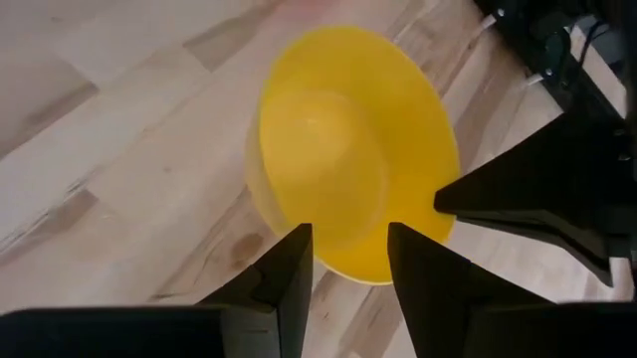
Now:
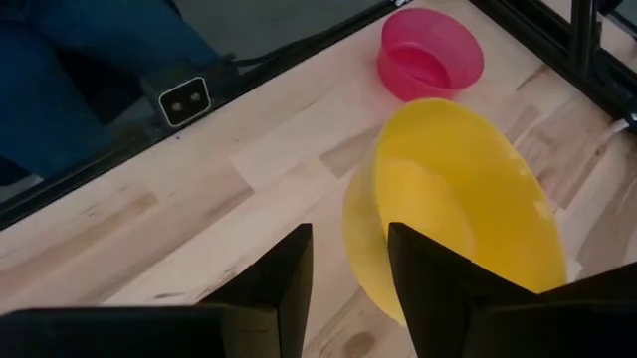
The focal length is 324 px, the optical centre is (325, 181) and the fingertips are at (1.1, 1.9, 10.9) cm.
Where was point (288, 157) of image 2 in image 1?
[141, 45]
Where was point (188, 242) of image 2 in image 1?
[10, 156]
